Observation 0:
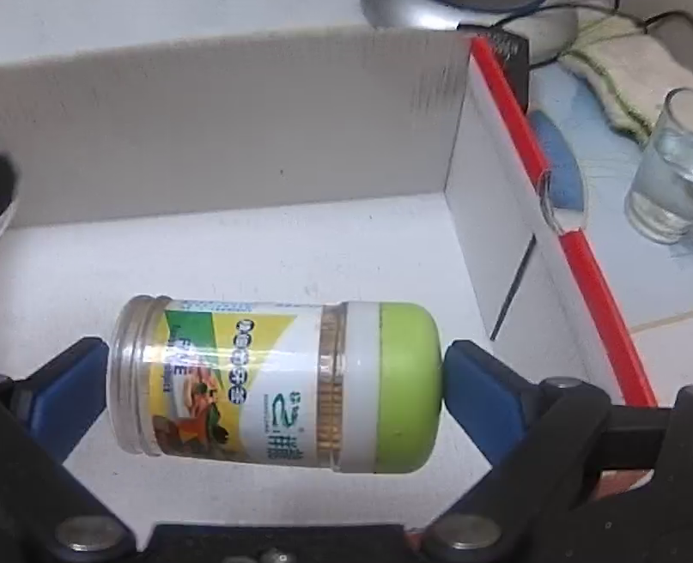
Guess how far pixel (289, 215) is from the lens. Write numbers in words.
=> Three hundred forty-five millimetres.
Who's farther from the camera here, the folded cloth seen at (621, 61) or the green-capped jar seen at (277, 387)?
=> The folded cloth.
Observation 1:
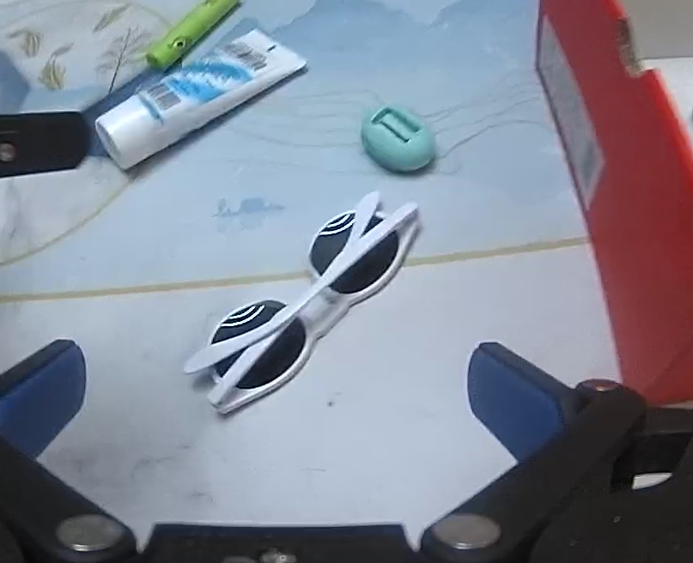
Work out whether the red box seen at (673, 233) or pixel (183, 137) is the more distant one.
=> Pixel (183, 137).
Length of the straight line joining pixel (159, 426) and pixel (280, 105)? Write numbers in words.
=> One hundred ninety millimetres.
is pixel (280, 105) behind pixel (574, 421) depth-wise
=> Yes.
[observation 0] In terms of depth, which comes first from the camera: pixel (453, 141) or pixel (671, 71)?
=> Pixel (453, 141).
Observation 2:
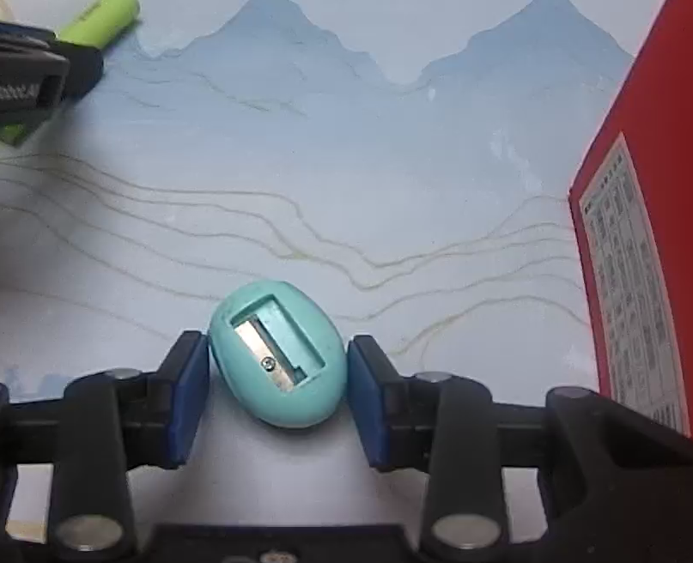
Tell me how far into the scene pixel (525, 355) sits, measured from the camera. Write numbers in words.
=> One hundred ninety-five millimetres.
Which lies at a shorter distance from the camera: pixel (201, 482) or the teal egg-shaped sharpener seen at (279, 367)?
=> The teal egg-shaped sharpener seen at (279, 367).
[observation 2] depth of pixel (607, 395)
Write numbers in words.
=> One hundred eighty-eight millimetres.
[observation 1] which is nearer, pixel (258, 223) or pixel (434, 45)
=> Pixel (258, 223).
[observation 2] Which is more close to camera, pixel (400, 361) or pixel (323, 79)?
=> Pixel (400, 361).
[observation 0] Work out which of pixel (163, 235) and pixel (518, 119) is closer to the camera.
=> Pixel (518, 119).
